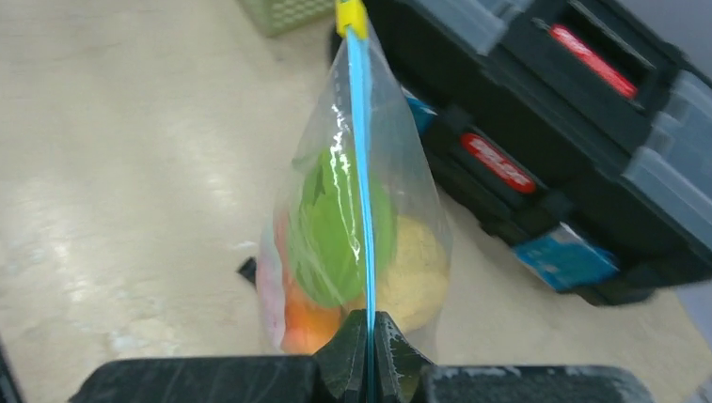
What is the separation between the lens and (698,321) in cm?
52.3

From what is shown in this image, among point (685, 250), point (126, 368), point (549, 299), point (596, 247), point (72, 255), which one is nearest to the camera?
point (126, 368)

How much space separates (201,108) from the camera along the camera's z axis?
1.598 feet

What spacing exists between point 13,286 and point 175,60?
0.951ft

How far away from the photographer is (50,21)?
0.486 m

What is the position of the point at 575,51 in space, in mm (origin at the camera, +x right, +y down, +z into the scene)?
(188, -129, 342)

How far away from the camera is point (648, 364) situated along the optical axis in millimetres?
491

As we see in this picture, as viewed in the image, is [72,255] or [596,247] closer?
[596,247]

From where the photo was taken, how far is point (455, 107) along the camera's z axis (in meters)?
0.353

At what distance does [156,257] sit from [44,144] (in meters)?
0.170

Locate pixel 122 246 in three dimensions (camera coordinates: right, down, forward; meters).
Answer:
(-0.240, 0.047, 0.430)

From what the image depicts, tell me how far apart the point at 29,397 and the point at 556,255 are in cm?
50.9

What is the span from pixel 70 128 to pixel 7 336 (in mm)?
216

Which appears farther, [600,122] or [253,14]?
[253,14]

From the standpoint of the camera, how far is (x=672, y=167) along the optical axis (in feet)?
1.065

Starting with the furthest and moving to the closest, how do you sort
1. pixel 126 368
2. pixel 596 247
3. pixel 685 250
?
pixel 596 247 → pixel 685 250 → pixel 126 368

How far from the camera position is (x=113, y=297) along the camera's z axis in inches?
16.32

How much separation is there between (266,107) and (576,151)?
34.5 centimetres

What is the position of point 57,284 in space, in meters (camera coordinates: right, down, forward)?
(-0.292, 0.081, 0.410)

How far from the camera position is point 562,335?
483mm

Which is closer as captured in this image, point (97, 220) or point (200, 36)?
point (97, 220)

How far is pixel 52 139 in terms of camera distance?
44.9 centimetres

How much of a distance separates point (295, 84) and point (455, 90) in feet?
0.782
